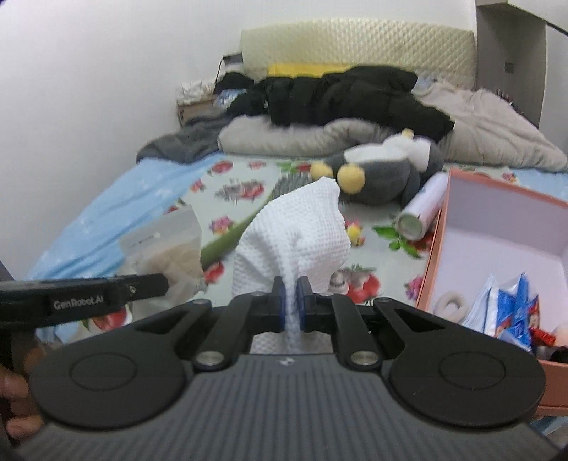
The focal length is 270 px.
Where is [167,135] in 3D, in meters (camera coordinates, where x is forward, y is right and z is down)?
(1.001, -0.517, -0.366)

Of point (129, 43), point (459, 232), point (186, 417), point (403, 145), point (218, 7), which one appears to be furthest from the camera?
point (218, 7)

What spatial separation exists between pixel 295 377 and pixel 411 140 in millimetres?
584

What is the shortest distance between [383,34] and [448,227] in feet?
5.682

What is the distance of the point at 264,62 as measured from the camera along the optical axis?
1774 millimetres

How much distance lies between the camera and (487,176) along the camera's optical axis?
0.576 metres

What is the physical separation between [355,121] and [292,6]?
161.3 centimetres

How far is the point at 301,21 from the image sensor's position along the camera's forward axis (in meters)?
1.551

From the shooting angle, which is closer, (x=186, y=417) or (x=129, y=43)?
(x=186, y=417)

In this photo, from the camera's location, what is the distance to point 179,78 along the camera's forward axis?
166.3cm

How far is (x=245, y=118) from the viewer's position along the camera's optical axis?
3.054 ft

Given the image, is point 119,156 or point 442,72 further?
point 442,72

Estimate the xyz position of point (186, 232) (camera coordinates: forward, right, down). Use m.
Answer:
(0.220, -0.089, 0.010)

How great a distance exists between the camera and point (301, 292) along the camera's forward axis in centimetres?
12.2

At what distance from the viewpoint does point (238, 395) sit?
0.049 metres

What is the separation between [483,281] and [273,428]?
1.397 ft

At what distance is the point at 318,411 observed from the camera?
0.145 feet

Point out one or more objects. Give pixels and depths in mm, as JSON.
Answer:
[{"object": "white waffle towel", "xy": [295, 234], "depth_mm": 168}, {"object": "bag", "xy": [167, 245], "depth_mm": 211}, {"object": "grey plush toy", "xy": [383, 177], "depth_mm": 448}, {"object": "white can", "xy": [422, 209], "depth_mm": 417}, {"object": "open orange box", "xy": [497, 234], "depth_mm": 382}]
